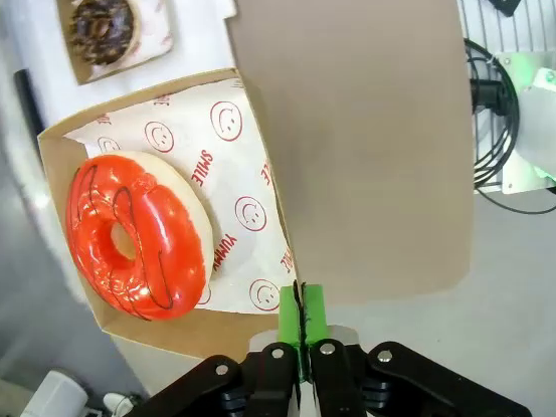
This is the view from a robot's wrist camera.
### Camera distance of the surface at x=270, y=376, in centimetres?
9.5 centimetres

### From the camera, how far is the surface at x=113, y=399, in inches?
95.7 inches

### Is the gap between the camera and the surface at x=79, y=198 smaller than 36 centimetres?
yes

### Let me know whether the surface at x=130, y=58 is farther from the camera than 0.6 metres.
no

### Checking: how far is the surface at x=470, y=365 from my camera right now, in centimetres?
116.6 centimetres

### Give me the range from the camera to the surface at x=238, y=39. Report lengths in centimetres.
37.5 centimetres

